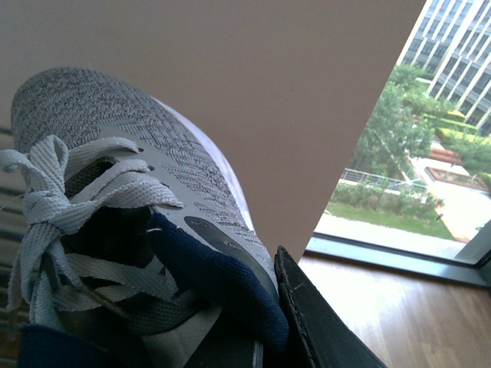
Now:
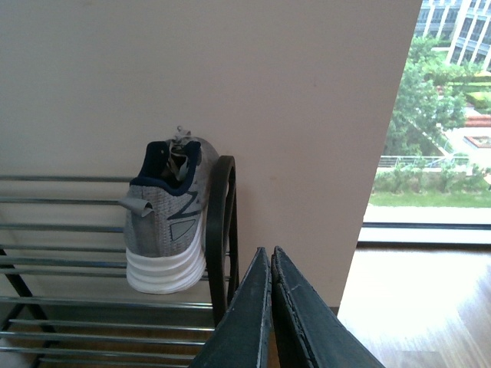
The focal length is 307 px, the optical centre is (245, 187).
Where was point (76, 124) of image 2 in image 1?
hidden
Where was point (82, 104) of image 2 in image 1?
hidden
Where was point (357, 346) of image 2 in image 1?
on the gripper
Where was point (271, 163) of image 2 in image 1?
hidden
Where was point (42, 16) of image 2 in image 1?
out of view
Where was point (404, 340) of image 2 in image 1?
hidden
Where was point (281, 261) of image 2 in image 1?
on the gripper
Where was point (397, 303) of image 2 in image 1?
hidden
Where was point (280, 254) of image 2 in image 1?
on the gripper
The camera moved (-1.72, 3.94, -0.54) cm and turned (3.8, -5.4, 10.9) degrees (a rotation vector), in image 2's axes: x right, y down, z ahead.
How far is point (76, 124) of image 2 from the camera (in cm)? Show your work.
Same point in image 1: hidden, so can't triangulate
Estimated depth ~ 49.5 cm
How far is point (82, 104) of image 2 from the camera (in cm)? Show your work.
Same point in image 1: hidden, so can't triangulate
Estimated depth ~ 47.8 cm
